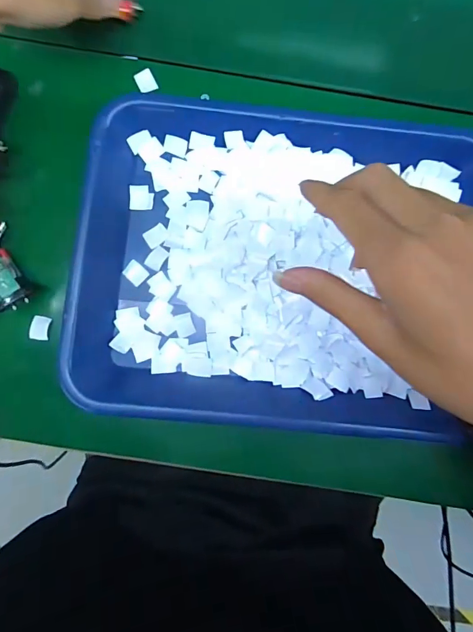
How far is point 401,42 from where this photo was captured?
411mm

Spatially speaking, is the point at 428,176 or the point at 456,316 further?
the point at 428,176

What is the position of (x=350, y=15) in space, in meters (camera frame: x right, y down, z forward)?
(0.139, -0.367, 0.434)

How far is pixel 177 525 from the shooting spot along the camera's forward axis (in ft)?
1.261

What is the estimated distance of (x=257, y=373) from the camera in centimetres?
34.2

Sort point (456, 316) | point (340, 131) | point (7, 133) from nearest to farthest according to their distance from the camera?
point (456, 316) < point (340, 131) < point (7, 133)

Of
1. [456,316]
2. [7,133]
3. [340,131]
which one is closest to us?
[456,316]

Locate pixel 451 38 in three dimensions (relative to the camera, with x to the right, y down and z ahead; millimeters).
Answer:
(230, -295, 375)

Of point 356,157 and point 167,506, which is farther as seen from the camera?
point 167,506

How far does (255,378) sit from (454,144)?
26.1 cm

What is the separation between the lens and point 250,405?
33.5cm

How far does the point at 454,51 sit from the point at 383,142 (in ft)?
0.588

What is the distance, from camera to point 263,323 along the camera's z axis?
336mm

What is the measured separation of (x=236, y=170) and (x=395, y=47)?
0.275 metres

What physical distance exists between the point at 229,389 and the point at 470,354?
212mm

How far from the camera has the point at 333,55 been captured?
463mm

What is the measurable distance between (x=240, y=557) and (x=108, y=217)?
12.24 inches

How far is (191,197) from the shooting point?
34.0cm

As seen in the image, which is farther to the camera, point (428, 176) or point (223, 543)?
point (223, 543)

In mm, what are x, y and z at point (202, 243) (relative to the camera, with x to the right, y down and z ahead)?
(-27, -64, 339)

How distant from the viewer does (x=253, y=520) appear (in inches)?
15.30

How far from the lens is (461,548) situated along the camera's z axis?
20.41 inches

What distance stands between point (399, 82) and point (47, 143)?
15.47 inches
